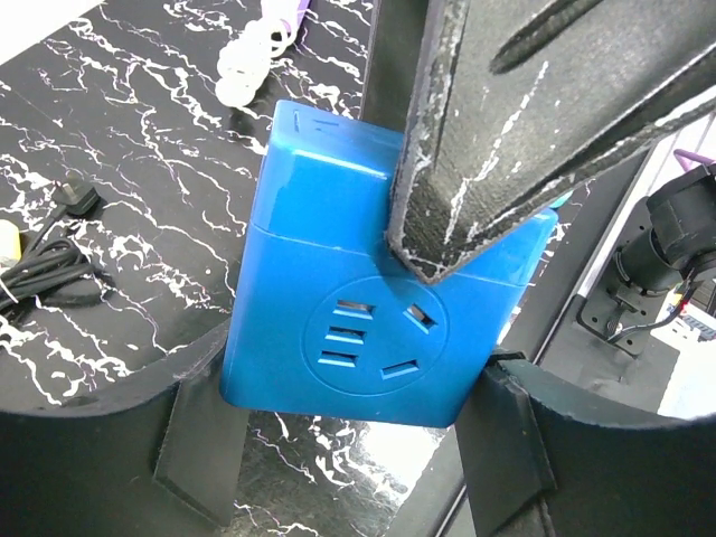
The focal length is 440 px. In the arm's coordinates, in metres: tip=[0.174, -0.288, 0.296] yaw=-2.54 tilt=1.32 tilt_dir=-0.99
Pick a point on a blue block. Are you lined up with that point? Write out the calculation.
Blue block: at (339, 335)
Where the gripper would land if lowered vertically: (354, 329)
Offset right in the image ≈ -0.007 m
Offset up in the image ≈ -0.018 m
Image right, in the arm's axes = (cos(yaw), sin(yaw)) = (cos(-2.54), sin(-2.54)) = (-0.824, -0.566)
Image up, in the arm's axes = (-sin(yaw), cos(yaw)) = (0.566, -0.824)
Move = offset right × image right + offset up × image up = -0.007 × (-0.824, -0.566) + (-0.018) × (0.566, -0.824) = (-0.004, 0.019) m
Target = tip + move = (0.174, -0.288) + (-0.004, 0.019) = (0.170, -0.269) m
Distance to move = √((-0.004)² + 0.019²) = 0.019 m
Lined up (within 0.02 m)? 0.019 < 0.02, so yes
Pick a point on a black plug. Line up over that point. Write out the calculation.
Black plug: at (75, 195)
Where the gripper would land if lowered vertically: (354, 329)
Offset right in the image ≈ -0.285 m
Offset up in the image ≈ 0.227 m
Image right, in the arm's axes = (cos(yaw), sin(yaw)) = (cos(-2.54), sin(-2.54)) = (-0.824, -0.566)
Image up, in the arm's axes = (-sin(yaw), cos(yaw)) = (0.566, -0.824)
Move = offset right × image right + offset up × image up = -0.285 × (-0.824, -0.566) + 0.227 × (0.566, -0.824) = (0.363, -0.026) m
Target = tip + move = (0.174, -0.288) + (0.363, -0.026) = (0.537, -0.314) m
Distance to move = √(0.363² + (-0.026)²) = 0.364 m
Lined up already (within 0.02 m)? 0.364 ≥ 0.02, so no
